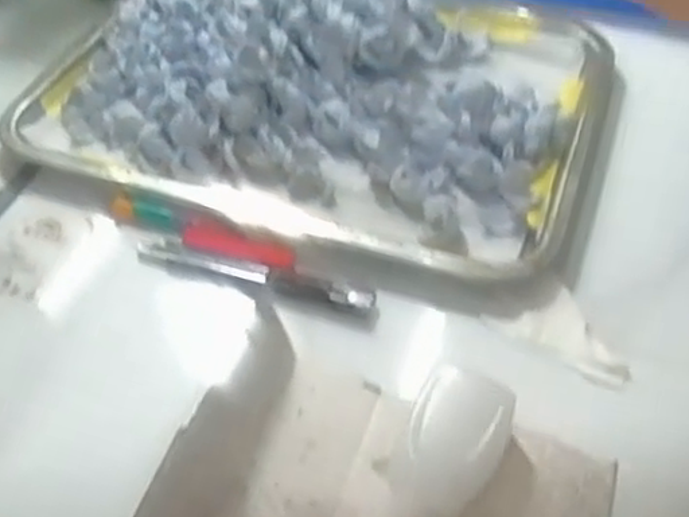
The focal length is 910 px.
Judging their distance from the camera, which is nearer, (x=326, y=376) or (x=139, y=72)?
(x=326, y=376)

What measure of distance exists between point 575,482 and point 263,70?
0.983ft

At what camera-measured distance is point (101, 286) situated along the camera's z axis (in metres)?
0.490

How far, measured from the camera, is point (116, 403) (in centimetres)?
45.0

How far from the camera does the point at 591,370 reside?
0.454 m

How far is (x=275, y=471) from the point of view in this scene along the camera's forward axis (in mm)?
406

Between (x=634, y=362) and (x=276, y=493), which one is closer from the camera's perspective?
(x=276, y=493)

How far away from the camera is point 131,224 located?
519 mm

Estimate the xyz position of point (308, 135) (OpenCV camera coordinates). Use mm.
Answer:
(-22, -78, 570)

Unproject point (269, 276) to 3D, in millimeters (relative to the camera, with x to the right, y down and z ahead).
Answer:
(-40, 10, 487)

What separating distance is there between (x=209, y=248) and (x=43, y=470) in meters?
0.147

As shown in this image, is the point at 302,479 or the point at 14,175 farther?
the point at 14,175

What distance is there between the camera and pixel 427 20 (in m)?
0.634

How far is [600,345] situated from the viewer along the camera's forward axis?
0.463 m

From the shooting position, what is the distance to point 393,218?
1.727 ft

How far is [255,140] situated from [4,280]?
0.168 m

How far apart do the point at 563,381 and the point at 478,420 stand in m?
0.074

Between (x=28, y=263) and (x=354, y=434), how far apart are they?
0.212 metres

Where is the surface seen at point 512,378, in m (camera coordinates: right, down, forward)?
(0.082, 0.059, 0.454)

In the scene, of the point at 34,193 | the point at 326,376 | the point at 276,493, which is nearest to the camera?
the point at 276,493

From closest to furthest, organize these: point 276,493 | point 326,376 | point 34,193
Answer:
point 276,493 < point 326,376 < point 34,193

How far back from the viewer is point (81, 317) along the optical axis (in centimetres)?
47.9
